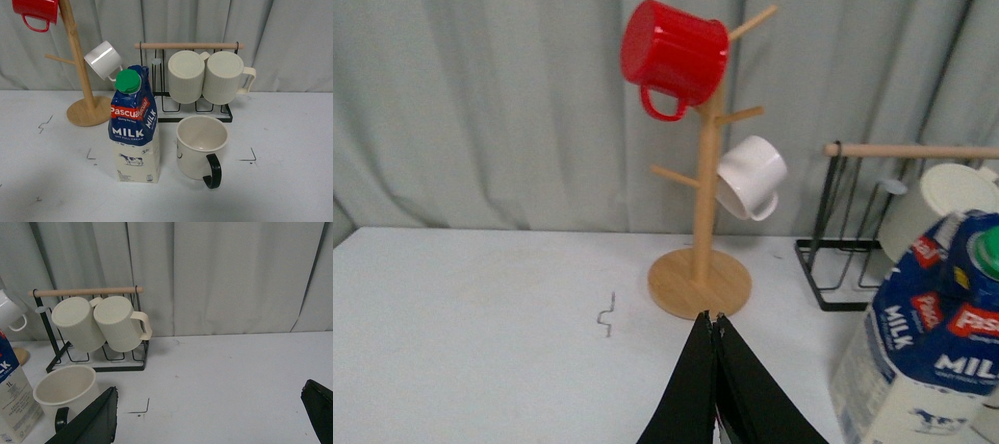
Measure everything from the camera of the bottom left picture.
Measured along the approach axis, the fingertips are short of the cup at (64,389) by 23 centimeters.
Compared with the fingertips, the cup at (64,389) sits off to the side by 22 centimeters left.
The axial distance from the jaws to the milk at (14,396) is 18 centimeters.
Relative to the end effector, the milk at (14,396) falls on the left.
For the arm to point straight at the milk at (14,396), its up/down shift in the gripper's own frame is 19 centimeters down.
